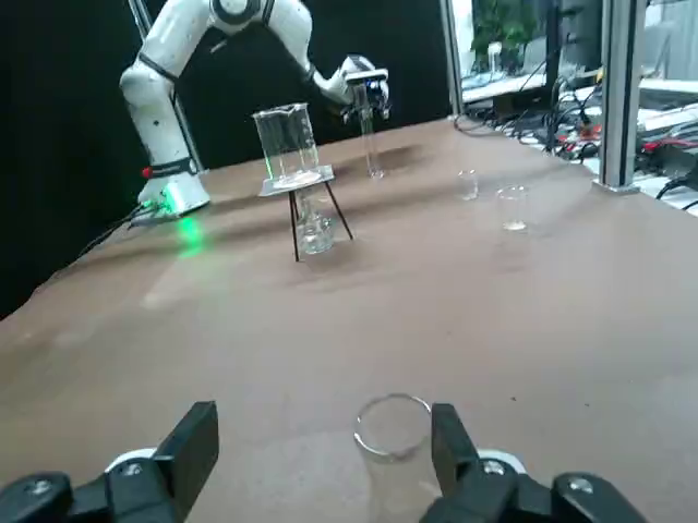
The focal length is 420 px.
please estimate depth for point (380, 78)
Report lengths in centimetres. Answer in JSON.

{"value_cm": 116.4}

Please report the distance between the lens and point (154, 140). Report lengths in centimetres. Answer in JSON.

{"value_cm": 114.2}

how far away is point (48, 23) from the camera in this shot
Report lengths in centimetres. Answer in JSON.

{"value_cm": 110.2}

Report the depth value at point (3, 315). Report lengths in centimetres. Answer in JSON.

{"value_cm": 81.5}

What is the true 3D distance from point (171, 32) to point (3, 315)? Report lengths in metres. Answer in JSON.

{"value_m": 0.771}

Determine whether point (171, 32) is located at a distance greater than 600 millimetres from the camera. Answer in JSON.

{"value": true}

